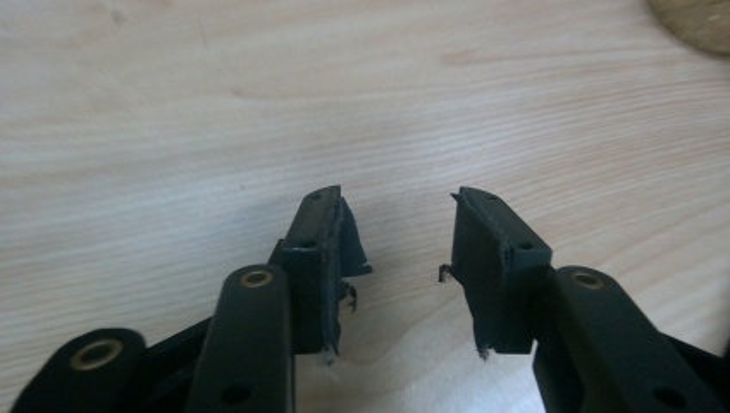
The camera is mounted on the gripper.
Q: How far off is point (x=81, y=195) from whoever took this picture? Report lengths in cm. A rough figure will do.
A: It's roughly 12 centimetres from the lens.
Q: Camera distance of point (x=126, y=274)? Report lengths in cm. A rough figure will do.
A: Approximately 12 centimetres.
Q: I'd like to know the distance between point (x=126, y=274) and point (x=81, y=195). Report lengths in cm. A rough figure will do.
A: Straight line: 3 centimetres.
Q: I'm trying to tell which is farther from the camera, point (x=295, y=114) or point (x=553, y=279).
A: Point (x=295, y=114), it's more distant.
Q: Quick one: depth of point (x=488, y=107)? Report lengths in cm. A rough figure will do.
A: Looks like 16 centimetres.
Q: Point (x=86, y=248) or point (x=686, y=307), farther from camera?
A: Point (x=686, y=307) is further.
